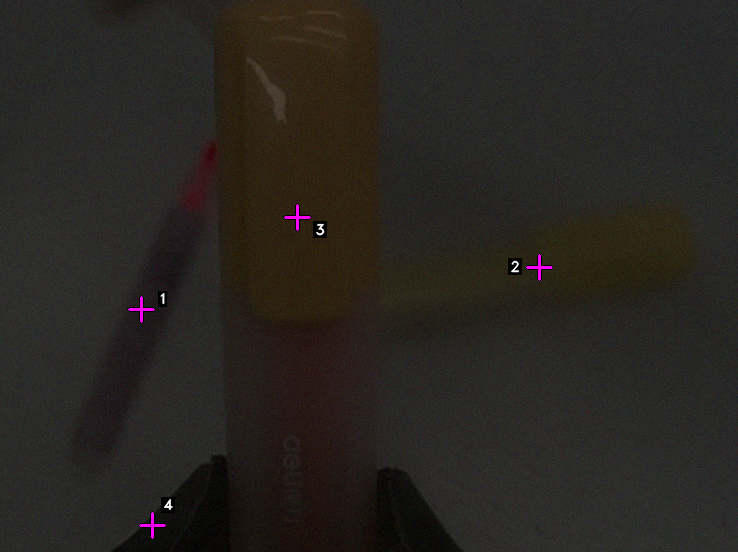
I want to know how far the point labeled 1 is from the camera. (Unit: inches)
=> 10.3 inches
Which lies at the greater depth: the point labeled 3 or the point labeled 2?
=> the point labeled 2
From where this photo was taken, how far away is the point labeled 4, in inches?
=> 4.4 inches
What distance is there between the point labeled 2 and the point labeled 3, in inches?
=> 5.4 inches
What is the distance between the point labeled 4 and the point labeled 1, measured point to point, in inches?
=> 6.2 inches
